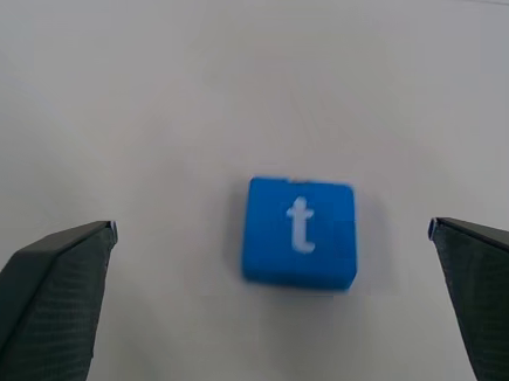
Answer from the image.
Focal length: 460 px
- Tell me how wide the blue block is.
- 3.2 centimeters
